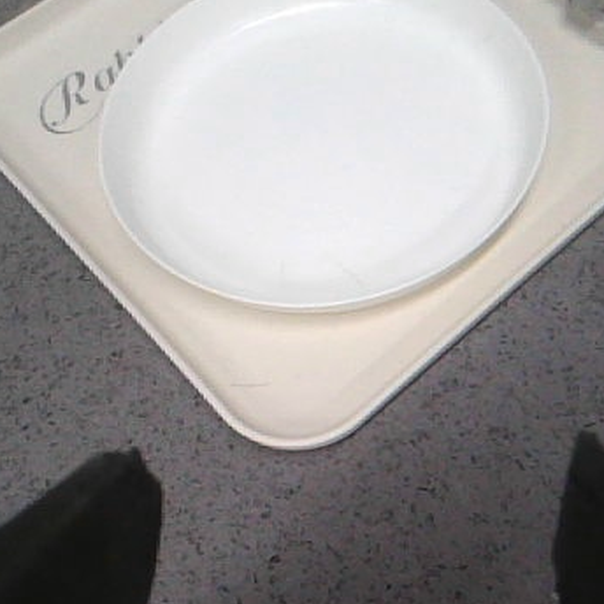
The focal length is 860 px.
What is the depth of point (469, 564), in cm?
27.9
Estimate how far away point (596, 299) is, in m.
0.321
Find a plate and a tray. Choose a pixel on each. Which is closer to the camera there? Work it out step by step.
Plate: at (323, 134), depth: about 36.9 cm
Tray: at (292, 380), depth: about 31.6 cm
Comparison: 31.6 < 36.9
Closer to the camera: tray
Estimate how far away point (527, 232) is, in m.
0.337
